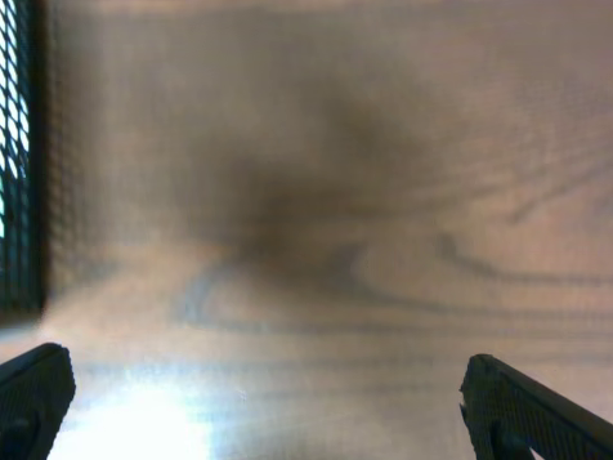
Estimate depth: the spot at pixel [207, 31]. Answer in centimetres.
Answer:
29.8 centimetres
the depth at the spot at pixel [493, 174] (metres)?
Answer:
0.302 metres
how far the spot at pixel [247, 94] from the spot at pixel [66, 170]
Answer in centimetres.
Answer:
13.3 centimetres
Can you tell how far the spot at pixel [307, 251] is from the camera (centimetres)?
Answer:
27.1 centimetres
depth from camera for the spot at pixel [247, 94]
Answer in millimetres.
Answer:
291 millimetres
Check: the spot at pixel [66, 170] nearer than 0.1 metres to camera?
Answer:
nope
